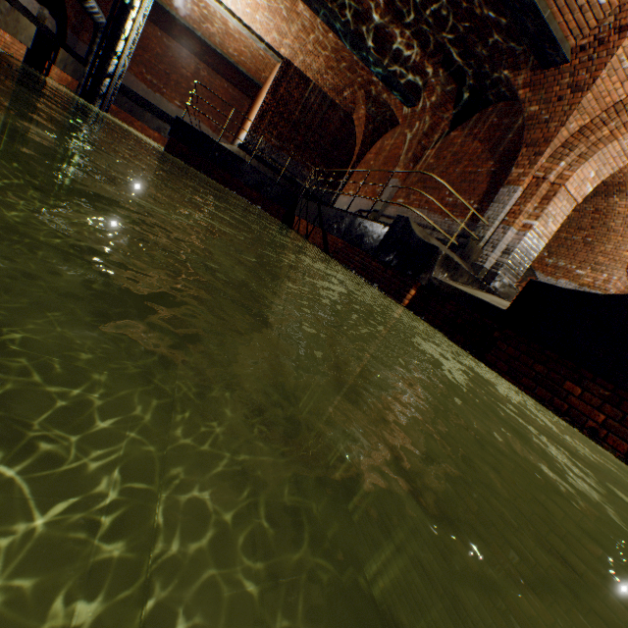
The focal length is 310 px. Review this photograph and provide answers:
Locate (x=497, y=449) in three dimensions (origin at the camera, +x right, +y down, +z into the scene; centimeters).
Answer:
(197, 145, 336)

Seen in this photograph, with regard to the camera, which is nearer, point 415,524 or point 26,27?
point 415,524

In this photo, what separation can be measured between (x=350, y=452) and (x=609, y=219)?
1061 cm

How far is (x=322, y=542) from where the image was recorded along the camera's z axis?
441cm

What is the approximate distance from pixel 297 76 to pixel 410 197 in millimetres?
7691

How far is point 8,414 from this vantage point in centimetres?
449

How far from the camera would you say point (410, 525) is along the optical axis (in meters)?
3.81

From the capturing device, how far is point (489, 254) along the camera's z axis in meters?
6.98

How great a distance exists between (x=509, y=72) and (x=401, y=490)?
8957mm

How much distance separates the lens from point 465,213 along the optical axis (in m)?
8.17

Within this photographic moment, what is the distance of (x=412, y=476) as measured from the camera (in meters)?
4.04

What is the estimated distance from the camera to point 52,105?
43.4 ft

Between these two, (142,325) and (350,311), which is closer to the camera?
(350,311)

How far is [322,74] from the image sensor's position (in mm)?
12695

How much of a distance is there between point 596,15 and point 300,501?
9.40 metres

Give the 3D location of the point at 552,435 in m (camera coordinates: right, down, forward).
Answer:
(2.30, 1.16, 3.02)

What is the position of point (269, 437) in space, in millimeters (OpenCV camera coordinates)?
(-867, 2391, 6098)

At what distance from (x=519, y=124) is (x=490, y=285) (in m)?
4.52

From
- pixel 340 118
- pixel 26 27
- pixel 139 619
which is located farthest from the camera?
pixel 340 118

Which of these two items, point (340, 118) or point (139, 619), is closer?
point (139, 619)

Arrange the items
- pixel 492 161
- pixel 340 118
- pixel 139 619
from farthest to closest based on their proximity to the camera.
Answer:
pixel 340 118 → pixel 492 161 → pixel 139 619

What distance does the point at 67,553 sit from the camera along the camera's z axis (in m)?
3.47

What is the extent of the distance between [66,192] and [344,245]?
1183cm
